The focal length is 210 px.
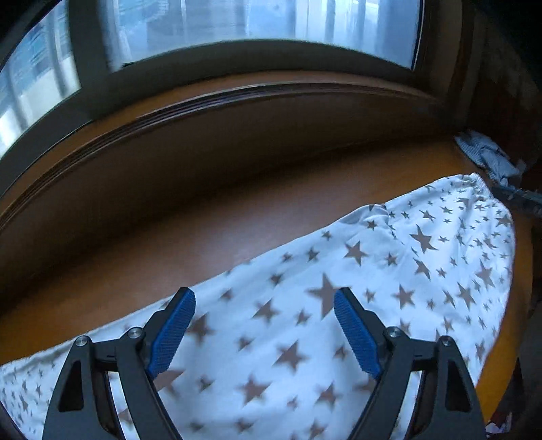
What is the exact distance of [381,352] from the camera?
67 millimetres

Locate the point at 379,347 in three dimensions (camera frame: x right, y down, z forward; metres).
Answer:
(0.047, 0.051, 0.068)

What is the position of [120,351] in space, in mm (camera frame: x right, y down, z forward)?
(-60, 50, 57)

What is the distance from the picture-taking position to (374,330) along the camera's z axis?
3.12 inches

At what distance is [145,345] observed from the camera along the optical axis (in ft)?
0.22

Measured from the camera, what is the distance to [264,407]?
3.99 inches

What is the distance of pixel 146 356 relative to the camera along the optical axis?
0.204 ft

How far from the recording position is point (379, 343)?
70mm

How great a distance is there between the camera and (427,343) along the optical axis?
62 mm

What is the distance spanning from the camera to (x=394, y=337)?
0.228ft

